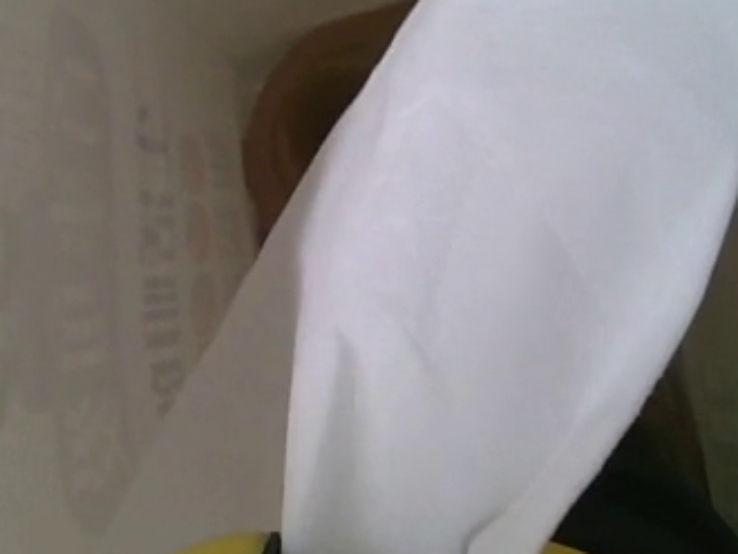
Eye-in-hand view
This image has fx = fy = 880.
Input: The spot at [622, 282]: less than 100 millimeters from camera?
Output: Yep.
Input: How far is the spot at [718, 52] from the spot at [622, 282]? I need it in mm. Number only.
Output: 25
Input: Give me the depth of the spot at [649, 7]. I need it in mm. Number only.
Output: 87
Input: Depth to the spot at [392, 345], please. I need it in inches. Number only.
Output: 3.2
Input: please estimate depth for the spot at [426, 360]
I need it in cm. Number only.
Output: 8.1
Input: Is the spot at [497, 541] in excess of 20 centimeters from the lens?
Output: Nope.
